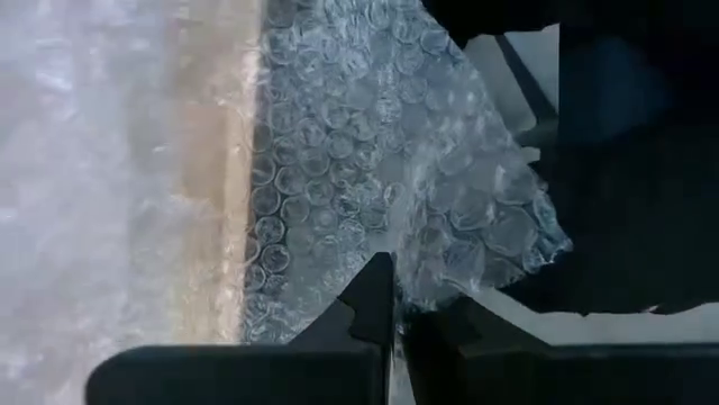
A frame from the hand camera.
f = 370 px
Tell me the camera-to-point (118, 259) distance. 17.1 cm
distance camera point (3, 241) 15.8 cm
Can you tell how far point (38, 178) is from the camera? 16.6 cm
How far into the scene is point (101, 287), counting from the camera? 16.7 cm
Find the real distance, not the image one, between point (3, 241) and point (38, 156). 4.0 cm
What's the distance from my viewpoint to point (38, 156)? 16.7 cm
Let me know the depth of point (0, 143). 16.1 cm
